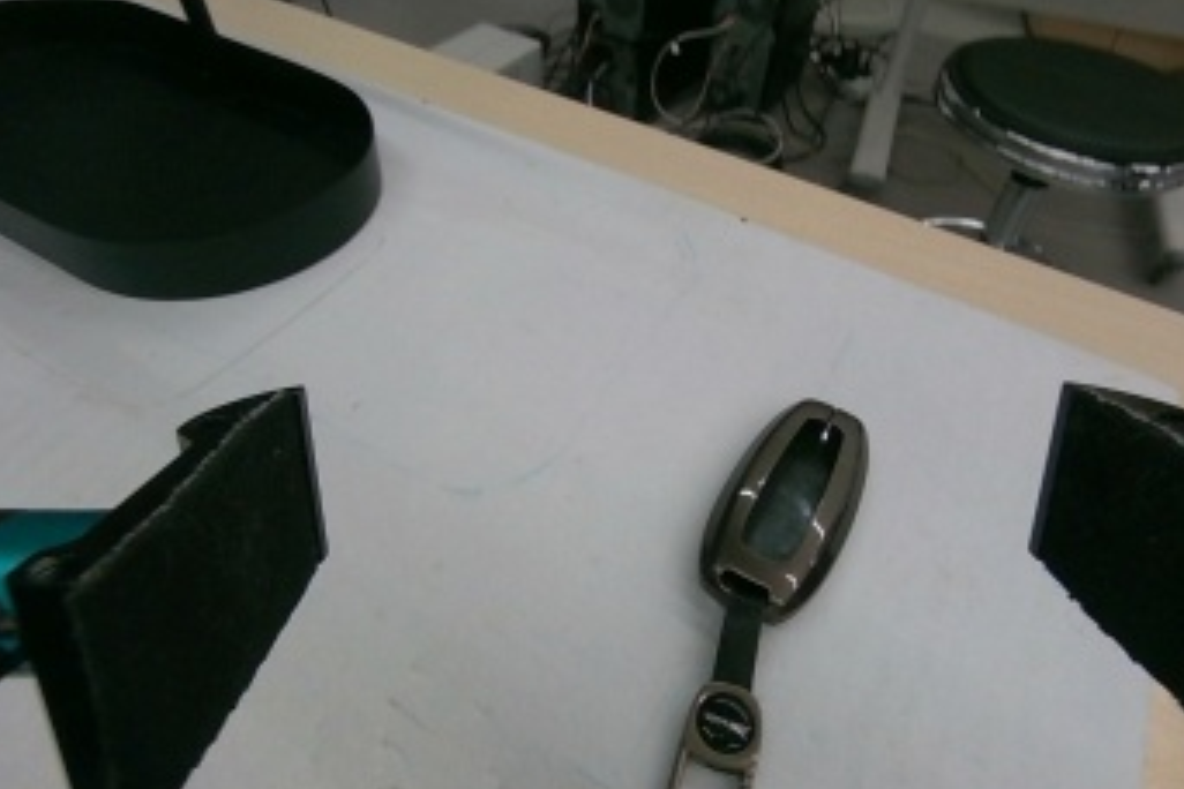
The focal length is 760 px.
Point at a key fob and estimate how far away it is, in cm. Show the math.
Position in the image: (780, 517)
Edge pixels: (731, 481), (842, 537)
Size in pixels = √((842 - 731)² + (537 - 481)²) = 124 px
Actual size ≈ 3.8 cm
Distance from the camera = focal length · actual size / size in pixels = 760 · 3.8 / 124 = 23.3 cm
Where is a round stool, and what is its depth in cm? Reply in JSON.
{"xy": [1099, 126], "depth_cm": 84.4}
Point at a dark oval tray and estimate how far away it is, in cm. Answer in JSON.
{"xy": [160, 153], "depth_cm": 38.3}
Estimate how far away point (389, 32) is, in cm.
196.6
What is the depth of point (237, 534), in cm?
7.1
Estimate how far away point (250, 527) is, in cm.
7.4
